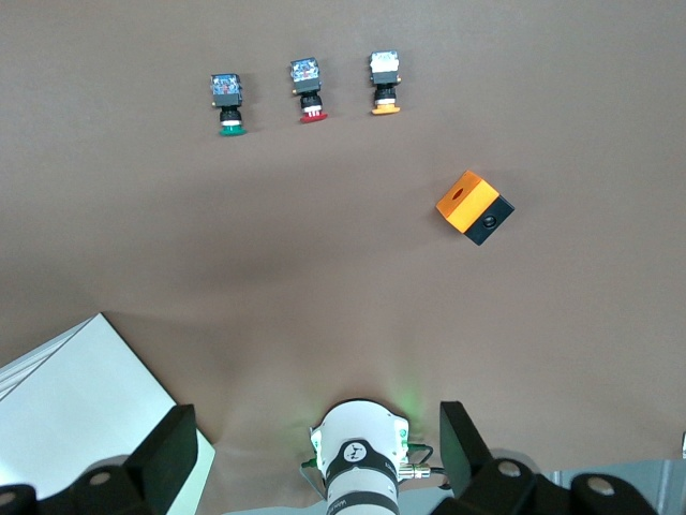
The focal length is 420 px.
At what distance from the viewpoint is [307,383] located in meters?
0.764

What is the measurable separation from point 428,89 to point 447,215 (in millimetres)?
177

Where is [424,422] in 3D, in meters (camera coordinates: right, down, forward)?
(0.154, 0.316, 0.803)

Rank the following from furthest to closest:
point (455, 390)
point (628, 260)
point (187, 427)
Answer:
point (455, 390) > point (628, 260) > point (187, 427)

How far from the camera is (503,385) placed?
77.1 cm

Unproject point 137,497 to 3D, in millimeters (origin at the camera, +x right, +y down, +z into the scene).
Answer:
(-48, 55, 95)

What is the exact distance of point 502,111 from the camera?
0.588m

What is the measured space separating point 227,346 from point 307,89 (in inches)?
17.65

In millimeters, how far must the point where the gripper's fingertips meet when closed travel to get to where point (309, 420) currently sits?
684

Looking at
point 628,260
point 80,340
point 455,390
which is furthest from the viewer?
point 455,390

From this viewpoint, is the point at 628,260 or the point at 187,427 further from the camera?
the point at 628,260

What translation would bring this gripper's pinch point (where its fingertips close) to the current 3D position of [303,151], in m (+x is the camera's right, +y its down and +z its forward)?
(-0.050, -0.217, 0.444)

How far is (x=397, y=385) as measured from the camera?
2.521 ft

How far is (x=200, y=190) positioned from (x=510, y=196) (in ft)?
1.552

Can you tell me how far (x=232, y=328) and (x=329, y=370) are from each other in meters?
0.190

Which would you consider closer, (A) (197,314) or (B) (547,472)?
(A) (197,314)

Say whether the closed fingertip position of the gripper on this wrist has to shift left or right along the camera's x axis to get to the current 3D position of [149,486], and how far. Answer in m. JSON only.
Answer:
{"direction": "left", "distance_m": 0.044}

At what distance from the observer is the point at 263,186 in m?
0.626

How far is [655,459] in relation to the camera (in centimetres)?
84.4

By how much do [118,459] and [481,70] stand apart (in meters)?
0.746

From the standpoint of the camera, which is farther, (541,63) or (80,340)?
(80,340)

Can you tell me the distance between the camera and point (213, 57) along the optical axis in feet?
1.833

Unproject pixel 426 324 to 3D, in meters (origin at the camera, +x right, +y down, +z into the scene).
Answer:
(0.140, 0.113, 0.720)

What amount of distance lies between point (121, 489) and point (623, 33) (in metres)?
0.716

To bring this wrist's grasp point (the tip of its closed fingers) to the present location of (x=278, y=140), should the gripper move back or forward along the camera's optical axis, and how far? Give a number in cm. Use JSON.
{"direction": "forward", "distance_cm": 43.8}

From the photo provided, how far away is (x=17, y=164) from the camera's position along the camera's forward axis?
609 mm

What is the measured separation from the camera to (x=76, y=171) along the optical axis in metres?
0.614
